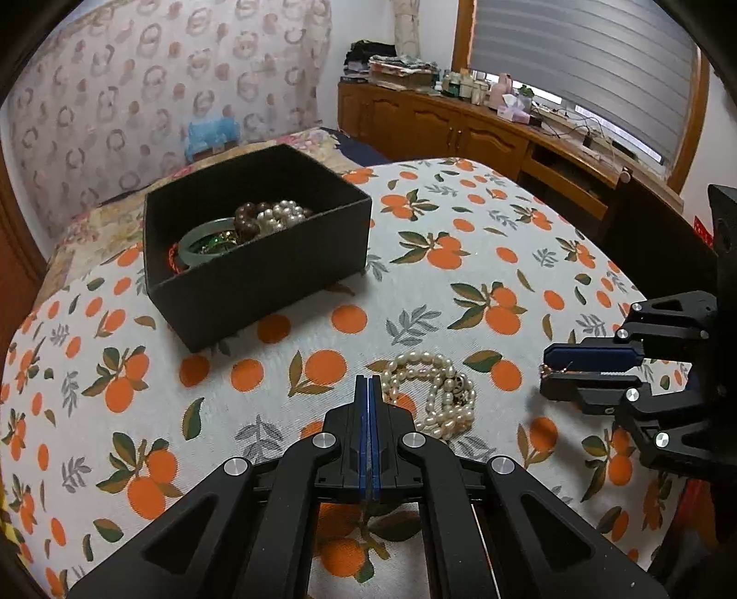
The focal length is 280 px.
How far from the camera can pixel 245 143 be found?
156.8 centimetres

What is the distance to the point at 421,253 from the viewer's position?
21.1 centimetres

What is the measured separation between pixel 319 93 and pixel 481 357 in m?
2.24

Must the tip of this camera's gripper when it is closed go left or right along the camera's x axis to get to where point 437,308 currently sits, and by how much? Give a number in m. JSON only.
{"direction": "right", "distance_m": 0.045}

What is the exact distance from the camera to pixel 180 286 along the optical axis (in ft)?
0.35

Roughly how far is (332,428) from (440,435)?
0.06 metres

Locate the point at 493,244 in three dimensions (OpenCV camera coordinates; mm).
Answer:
(110, -61, 229)

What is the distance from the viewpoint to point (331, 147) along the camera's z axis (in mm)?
1096

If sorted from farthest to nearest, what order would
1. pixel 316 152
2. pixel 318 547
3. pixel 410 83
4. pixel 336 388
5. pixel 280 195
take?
pixel 410 83 > pixel 316 152 > pixel 280 195 > pixel 336 388 > pixel 318 547

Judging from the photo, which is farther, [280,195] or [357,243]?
[280,195]

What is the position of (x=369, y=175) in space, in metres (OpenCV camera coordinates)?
(0.001, -0.151, 0.284)

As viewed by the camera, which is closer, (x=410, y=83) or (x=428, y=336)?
(x=428, y=336)

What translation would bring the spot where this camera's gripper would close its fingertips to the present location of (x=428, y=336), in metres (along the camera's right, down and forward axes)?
(0.036, -0.021, 0.034)

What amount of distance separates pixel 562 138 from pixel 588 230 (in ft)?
1.69

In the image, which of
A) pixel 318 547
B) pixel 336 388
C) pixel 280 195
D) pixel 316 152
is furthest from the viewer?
pixel 316 152

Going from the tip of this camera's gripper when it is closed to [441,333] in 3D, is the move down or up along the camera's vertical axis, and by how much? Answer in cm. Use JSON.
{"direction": "up", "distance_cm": 2.3}

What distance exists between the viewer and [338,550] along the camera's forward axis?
3.58 inches

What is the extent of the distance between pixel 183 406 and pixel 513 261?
260 mm

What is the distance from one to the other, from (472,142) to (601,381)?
4.576 feet

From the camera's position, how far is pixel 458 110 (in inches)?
42.63

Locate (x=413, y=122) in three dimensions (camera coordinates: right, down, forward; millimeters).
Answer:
(259, -1090, 1336)

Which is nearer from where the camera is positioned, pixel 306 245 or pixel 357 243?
pixel 306 245

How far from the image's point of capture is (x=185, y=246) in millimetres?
174

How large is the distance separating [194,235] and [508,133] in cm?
129.6

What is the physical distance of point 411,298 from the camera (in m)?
0.18

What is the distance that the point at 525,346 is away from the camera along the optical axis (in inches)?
6.48

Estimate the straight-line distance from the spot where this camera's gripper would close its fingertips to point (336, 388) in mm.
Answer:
20
